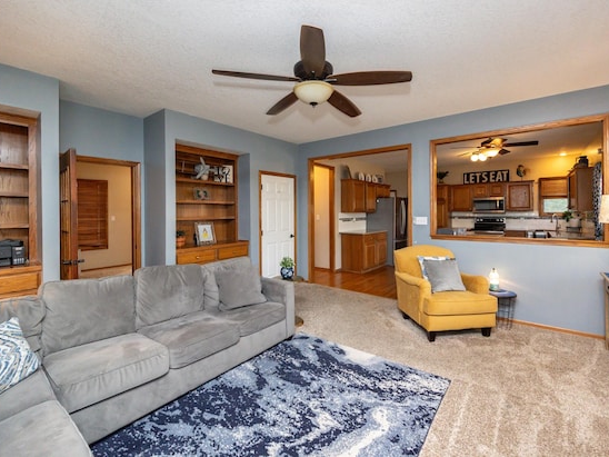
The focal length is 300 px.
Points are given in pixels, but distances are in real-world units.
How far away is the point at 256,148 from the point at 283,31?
2.97m

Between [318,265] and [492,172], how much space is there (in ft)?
15.8

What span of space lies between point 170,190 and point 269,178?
1821 millimetres

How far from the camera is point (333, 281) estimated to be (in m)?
5.78

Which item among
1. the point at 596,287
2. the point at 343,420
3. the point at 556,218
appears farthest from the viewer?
the point at 556,218

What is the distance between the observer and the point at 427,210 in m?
4.19

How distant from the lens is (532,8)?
6.12ft

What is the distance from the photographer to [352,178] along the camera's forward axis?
6.85m

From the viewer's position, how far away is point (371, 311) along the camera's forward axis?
13.1 feet

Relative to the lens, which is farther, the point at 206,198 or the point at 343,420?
the point at 206,198

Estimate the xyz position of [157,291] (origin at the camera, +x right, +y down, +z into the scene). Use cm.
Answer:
(-122, 53, 260)

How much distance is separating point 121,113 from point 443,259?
460cm

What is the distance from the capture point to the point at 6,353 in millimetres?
1632

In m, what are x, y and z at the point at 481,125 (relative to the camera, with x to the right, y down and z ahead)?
(2.28, -1.32, 3.74)

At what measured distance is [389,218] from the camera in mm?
7235

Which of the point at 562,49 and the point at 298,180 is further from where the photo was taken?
the point at 298,180

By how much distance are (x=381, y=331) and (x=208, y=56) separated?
3.19 meters

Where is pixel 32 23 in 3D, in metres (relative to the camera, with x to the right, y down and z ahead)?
(-1.90, -1.44, 2.24)

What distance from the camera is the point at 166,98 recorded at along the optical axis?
3.61 m

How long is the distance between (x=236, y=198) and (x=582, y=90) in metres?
4.84

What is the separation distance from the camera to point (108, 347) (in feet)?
6.85

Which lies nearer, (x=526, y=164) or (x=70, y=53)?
(x=70, y=53)

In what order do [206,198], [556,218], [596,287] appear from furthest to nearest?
[556,218] → [206,198] → [596,287]
